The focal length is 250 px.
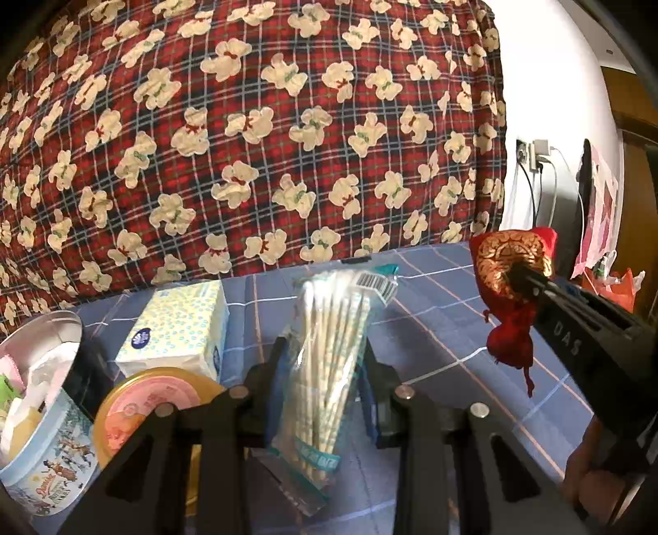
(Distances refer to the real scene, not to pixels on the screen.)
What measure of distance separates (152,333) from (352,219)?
0.37m

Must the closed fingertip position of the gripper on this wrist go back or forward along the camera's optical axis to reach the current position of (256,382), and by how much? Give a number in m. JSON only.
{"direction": "back", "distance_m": 0.048}

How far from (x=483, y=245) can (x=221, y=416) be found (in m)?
0.20

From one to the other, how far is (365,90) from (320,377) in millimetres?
452

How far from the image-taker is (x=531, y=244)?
0.13 m

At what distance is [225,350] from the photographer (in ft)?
0.81

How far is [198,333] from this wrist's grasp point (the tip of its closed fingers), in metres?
0.12

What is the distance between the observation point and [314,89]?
31.4cm

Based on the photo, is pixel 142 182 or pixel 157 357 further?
pixel 142 182

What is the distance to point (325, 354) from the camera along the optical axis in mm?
104

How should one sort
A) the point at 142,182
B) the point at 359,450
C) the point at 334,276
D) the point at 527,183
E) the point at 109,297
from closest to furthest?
the point at 334,276
the point at 359,450
the point at 142,182
the point at 109,297
the point at 527,183

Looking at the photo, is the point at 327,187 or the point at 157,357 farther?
the point at 327,187

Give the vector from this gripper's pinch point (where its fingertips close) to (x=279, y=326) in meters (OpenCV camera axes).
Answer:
(-0.049, 0.017, 0.156)

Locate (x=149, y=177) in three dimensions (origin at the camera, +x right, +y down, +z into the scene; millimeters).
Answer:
(-259, -156, 288)

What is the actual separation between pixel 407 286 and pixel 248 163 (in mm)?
304

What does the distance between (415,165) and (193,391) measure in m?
0.49

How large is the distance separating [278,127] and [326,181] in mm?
123

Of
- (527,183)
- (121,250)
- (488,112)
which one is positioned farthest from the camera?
(527,183)

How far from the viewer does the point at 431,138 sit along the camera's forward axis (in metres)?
0.40

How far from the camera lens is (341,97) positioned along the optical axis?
1.096ft

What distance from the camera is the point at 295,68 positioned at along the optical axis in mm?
288

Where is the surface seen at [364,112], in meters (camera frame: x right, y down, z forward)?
(0.074, -0.294, 0.361)

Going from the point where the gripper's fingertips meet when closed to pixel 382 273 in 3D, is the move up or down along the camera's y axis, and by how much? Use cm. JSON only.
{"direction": "up", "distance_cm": 3.9}

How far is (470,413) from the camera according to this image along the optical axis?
6.2cm

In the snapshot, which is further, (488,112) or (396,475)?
(488,112)

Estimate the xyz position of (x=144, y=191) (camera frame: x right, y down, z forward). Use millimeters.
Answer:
(-271, -138, 295)

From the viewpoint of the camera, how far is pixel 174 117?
0.26 metres
